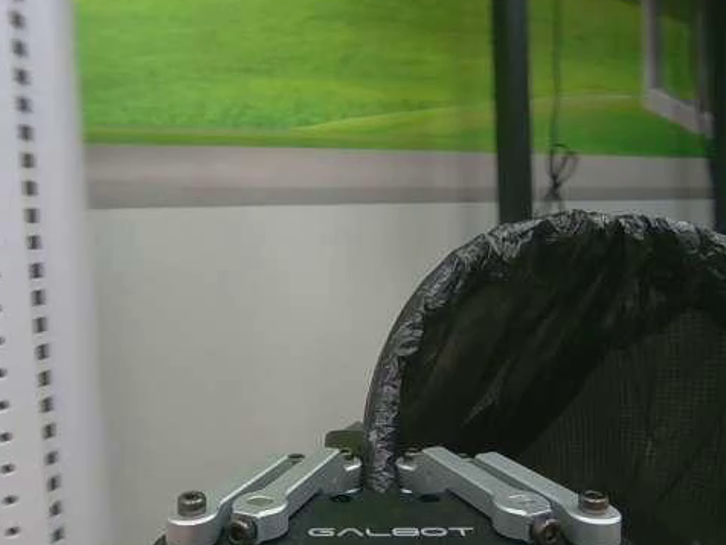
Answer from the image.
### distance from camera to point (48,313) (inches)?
Maybe 12.0 in.

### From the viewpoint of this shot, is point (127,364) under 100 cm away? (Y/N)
Y

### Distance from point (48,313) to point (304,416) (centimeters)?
It comes to 65.0 cm.

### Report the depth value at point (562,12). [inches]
Close to 44.6 in.

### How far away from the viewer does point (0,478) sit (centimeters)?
Approximately 28.8 cm.

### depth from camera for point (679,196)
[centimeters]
Roughly 127.0 cm.

